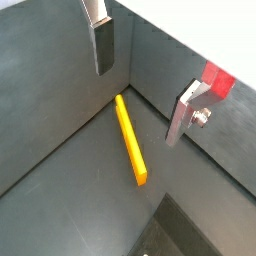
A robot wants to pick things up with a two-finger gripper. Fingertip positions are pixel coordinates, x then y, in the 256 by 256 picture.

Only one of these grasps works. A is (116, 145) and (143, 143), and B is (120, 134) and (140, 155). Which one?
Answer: A

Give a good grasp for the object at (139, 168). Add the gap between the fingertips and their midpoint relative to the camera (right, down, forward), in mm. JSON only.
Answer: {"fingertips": [[120, 143], [136, 137]], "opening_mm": 36, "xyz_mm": [8, 18, 331]}

